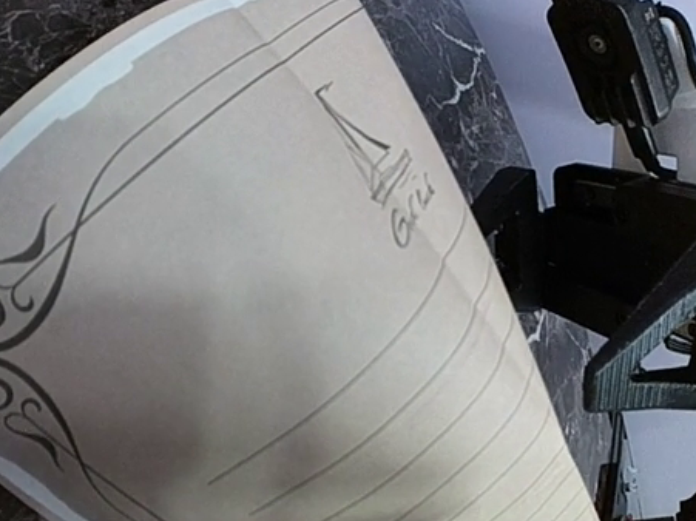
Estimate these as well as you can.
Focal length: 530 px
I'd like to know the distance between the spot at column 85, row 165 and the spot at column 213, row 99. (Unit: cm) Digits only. 2.2
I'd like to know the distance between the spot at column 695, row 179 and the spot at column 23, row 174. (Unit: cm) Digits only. 21.2
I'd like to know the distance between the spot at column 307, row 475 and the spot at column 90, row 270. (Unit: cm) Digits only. 5.3
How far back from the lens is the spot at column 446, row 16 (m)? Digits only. 0.370
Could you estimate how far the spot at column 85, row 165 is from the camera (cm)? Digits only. 7.0
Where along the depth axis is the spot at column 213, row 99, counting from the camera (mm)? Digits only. 79
